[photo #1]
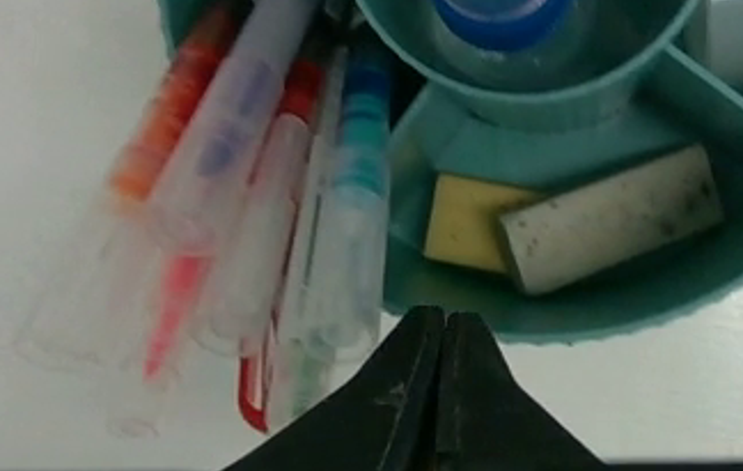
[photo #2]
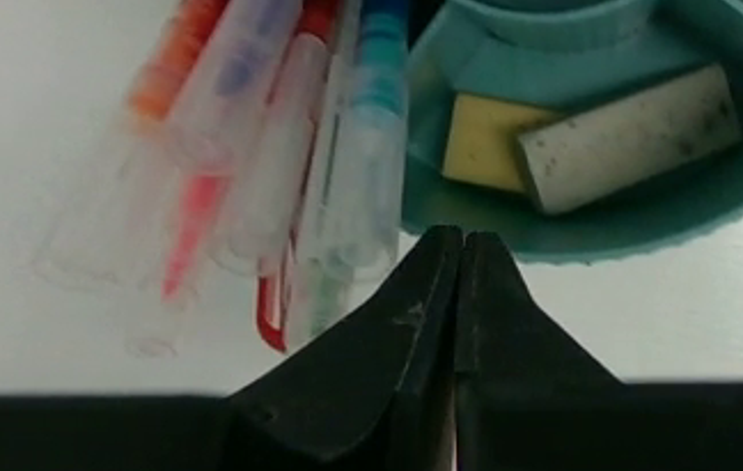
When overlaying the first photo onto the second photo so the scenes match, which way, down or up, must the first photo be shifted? Up
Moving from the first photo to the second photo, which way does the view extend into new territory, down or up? Down
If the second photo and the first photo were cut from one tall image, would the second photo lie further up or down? Down
